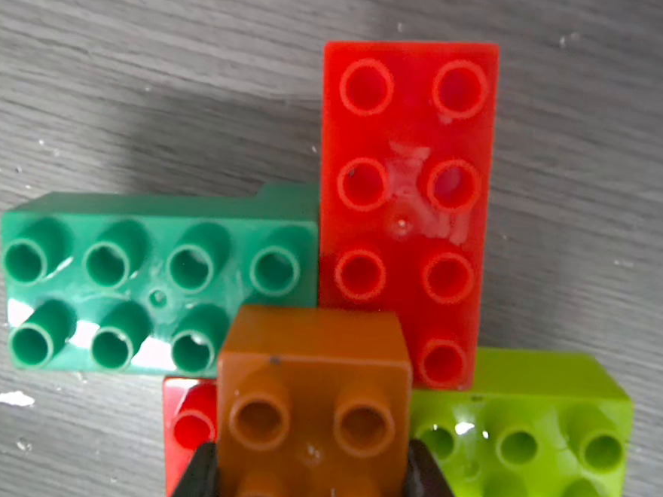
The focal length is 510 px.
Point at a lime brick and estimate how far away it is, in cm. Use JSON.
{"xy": [525, 440], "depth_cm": 10.6}
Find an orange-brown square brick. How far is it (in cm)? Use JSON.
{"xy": [314, 371], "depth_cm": 8.1}
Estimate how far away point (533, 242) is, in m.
0.133
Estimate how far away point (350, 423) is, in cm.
8.1
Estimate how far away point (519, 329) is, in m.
0.137
